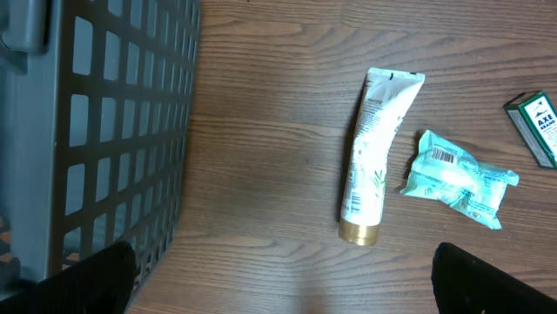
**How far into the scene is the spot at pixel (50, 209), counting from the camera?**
128 millimetres

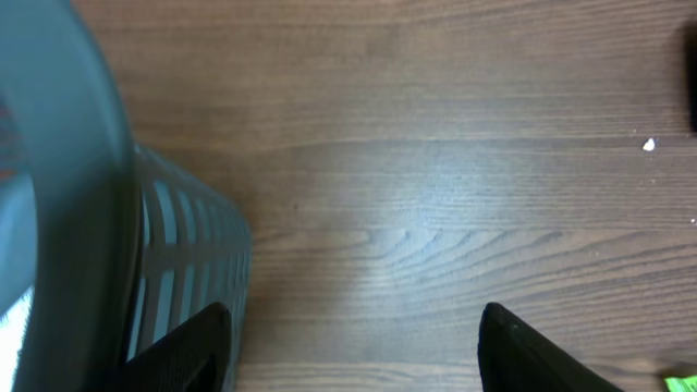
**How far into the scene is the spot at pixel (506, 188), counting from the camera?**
342 millimetres

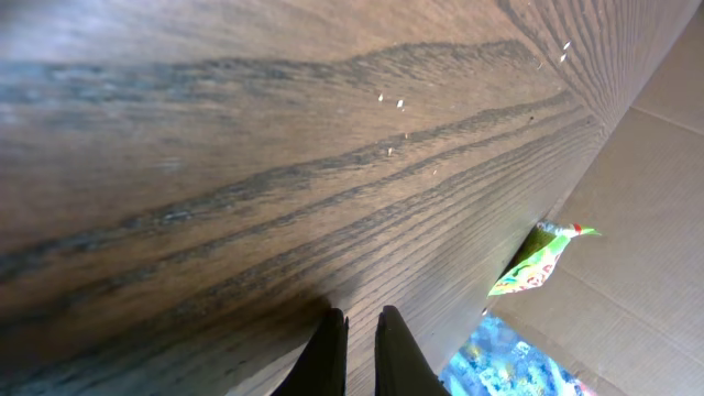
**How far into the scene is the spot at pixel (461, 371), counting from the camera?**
1056 millimetres

